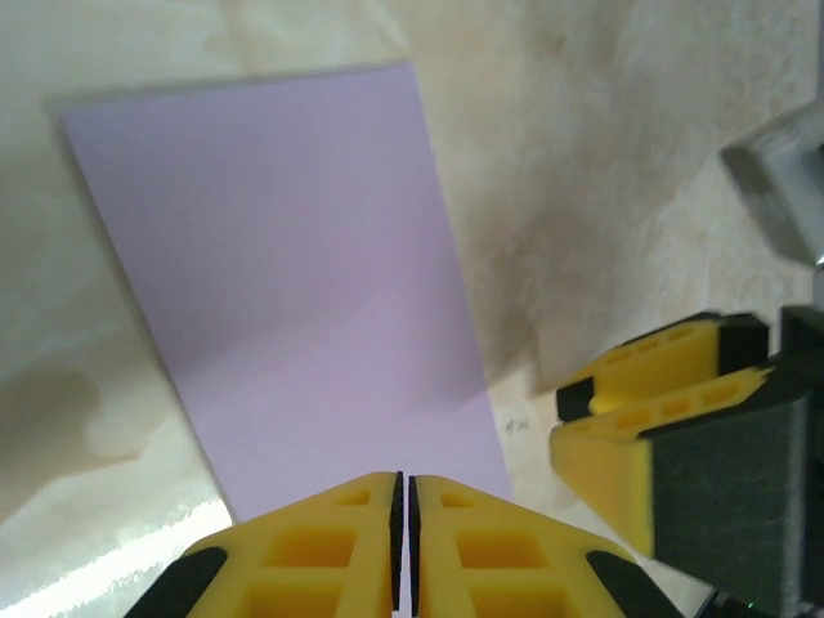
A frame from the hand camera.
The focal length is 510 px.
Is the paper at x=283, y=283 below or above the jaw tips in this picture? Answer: Above
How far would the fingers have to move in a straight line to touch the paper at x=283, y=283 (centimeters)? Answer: About 6.8 centimeters
